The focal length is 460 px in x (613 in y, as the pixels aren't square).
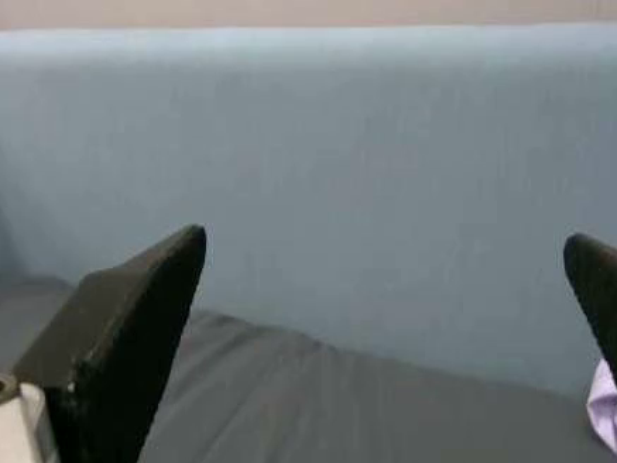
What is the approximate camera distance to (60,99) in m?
0.863

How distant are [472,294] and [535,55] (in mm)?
258

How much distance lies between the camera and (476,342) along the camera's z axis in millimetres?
668

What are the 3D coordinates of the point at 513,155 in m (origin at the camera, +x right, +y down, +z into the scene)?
(0.272, -0.075, 0.589)

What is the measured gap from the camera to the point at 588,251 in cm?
11.2

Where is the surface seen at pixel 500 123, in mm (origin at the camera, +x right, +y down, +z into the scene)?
(253, -107, 587)

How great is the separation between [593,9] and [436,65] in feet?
0.865

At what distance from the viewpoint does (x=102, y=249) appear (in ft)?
3.012

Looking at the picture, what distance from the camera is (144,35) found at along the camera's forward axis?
80.7 centimetres

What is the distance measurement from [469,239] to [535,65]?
192mm

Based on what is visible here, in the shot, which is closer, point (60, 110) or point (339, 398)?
point (339, 398)

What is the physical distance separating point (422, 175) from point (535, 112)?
15.9cm

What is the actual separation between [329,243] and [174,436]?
311 mm

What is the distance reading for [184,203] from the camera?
811 millimetres

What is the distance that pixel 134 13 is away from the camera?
920 millimetres

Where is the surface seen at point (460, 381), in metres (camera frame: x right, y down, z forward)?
(0.207, 0.153, 0.603)

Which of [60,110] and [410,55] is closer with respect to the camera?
[410,55]

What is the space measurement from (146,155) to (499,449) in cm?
66.2

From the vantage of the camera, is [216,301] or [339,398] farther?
[216,301]

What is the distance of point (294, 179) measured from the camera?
72.2 cm

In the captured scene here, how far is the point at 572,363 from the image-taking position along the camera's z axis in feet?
2.045
